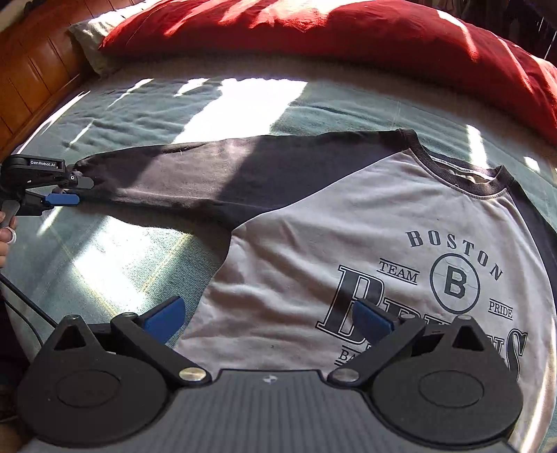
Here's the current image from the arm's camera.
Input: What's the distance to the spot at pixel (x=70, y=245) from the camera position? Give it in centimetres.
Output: 30.3
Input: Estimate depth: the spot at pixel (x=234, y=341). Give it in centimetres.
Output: 21.3
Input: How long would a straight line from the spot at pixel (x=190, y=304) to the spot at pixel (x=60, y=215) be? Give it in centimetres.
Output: 32.0
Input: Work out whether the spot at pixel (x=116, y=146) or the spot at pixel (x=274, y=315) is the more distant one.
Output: spot at pixel (x=116, y=146)
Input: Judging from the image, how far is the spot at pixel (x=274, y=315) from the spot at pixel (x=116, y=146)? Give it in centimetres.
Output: 43.6
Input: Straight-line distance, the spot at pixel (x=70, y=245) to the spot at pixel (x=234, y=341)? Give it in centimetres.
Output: 29.1
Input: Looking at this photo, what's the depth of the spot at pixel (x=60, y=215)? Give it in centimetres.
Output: 34.1
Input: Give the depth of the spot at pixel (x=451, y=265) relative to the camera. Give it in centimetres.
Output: 21.2
